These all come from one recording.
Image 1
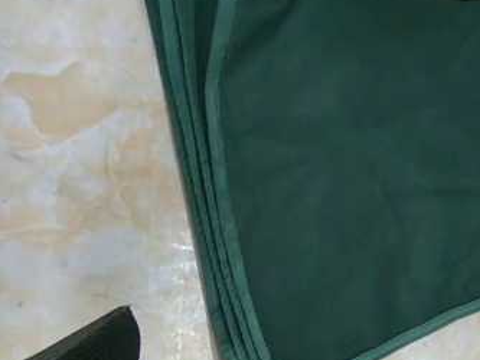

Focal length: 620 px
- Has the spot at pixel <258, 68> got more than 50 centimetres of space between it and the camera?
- no
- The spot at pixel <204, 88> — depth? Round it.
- 29 centimetres
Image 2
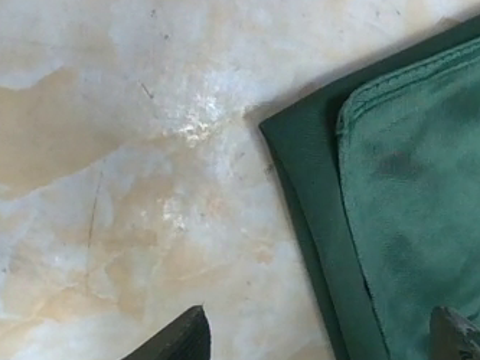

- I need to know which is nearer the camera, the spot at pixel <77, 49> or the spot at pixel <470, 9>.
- the spot at pixel <77, 49>
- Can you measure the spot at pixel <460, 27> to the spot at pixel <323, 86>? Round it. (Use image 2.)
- 6 centimetres
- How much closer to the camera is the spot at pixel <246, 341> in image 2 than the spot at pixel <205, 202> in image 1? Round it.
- 8 centimetres
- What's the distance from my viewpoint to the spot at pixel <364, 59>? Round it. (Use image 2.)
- 20 centimetres
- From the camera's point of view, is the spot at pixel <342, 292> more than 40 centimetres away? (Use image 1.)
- no
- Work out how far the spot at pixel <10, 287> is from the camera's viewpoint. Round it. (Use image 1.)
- 25 centimetres
